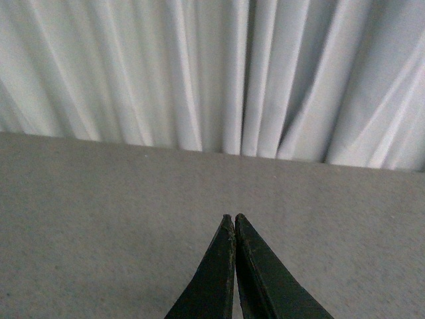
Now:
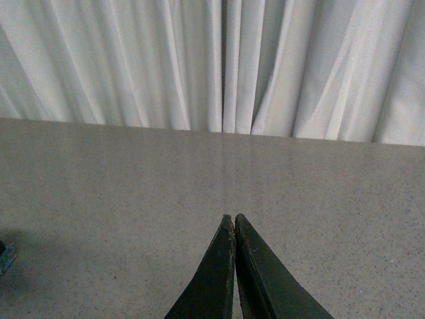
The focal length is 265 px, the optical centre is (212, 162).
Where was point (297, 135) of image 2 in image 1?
[333, 162]
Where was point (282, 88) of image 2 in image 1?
[319, 106]
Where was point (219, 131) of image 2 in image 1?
[237, 153]
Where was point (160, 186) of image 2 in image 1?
[170, 238]
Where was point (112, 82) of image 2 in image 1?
[108, 92]
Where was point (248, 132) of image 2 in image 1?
[272, 156]
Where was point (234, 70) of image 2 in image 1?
[261, 84]
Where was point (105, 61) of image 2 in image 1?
[99, 68]
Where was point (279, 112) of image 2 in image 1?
[312, 134]
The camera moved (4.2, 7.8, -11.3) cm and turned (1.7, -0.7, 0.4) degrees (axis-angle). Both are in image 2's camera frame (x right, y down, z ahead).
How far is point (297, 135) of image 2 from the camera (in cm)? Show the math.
In image 1: (333, 162)
Lens distortion: small
Without the rotation = (333, 162) rotated by (-1.7, 0.7, -0.4) degrees = (337, 169)
Disparity in x = 337 - 297 = 40 px
Pixels from centre = 337 - 212 = 125 px
Depth = (focal length * move right - pixels from centre * move ahead) / disparity = (265 * 4.2 - 125 * (-11.3)) / 40 = (1113 - (-1412.5)) / 40 = 2525.5 / 40 = 63.1 cm
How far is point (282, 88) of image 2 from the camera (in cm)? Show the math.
In image 1: (319, 106)
Lens distortion: small
Without the rotation = (319, 106) rotated by (-1.7, 0.7, -0.4) degrees = (322, 113)
Disparity in x = 322 - 282 = 40 px
Pixels from centre = 322 - 212 = 110 px
Depth = (focal length * move right - pixels from centre * move ahead) / disparity = (265 * 4.2 - 110 * (-11.3)) / 40 = (1113 - (-1243)) / 40 = 2356 / 40 = 58.9 cm
